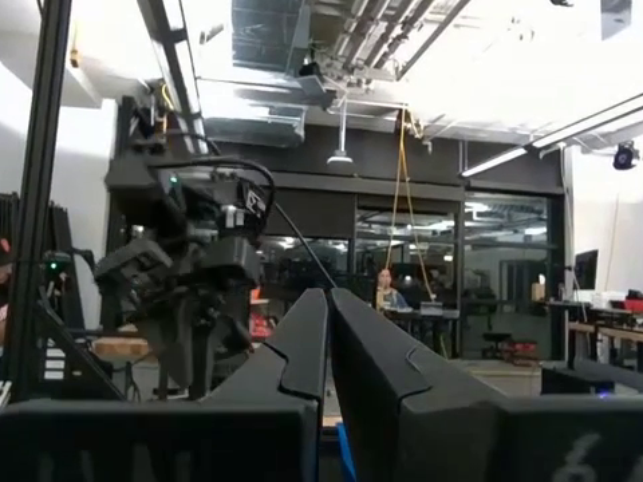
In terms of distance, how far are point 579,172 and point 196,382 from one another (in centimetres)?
531.5

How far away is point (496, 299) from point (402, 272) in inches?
40.87

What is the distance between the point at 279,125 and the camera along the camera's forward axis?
4528 mm

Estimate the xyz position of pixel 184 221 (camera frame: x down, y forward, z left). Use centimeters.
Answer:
(-2.0, 43.0, 13.8)

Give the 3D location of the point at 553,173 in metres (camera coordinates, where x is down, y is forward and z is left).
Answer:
(-0.754, 5.009, -2.577)

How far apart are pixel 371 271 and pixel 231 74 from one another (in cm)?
240.7

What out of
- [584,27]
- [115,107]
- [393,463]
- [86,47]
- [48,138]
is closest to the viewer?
[393,463]

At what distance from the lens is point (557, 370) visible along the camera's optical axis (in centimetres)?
331.7

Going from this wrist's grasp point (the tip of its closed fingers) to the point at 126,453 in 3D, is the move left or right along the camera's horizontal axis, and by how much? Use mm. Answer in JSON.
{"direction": "left", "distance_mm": 20}

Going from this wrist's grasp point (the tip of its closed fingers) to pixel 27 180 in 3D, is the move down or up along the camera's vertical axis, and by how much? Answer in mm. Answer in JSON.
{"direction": "up", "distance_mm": 126}

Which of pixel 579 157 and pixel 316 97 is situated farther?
pixel 579 157

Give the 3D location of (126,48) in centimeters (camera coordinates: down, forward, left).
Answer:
(-164.3, 361.5, 166.6)

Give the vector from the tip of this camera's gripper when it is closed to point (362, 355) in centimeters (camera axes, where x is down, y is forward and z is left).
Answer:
(0.1, -3.6, -0.3)

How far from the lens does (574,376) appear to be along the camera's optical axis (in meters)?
3.18

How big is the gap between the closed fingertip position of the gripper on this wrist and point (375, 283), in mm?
4619

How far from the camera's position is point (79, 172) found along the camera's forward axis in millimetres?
3951

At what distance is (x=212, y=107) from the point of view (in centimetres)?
438.3

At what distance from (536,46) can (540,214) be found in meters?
2.16

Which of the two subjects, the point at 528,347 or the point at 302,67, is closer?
the point at 302,67

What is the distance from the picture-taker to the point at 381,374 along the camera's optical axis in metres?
0.07

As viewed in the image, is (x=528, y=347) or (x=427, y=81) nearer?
(x=427, y=81)

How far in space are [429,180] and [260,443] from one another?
5.10 meters

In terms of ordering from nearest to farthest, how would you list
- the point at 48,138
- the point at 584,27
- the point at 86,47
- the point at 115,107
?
the point at 48,138 → the point at 584,27 → the point at 86,47 → the point at 115,107

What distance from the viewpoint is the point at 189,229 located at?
0.44 m

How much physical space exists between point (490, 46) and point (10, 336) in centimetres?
366.2

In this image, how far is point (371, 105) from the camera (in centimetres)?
448.6

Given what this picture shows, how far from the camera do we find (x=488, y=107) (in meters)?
4.28
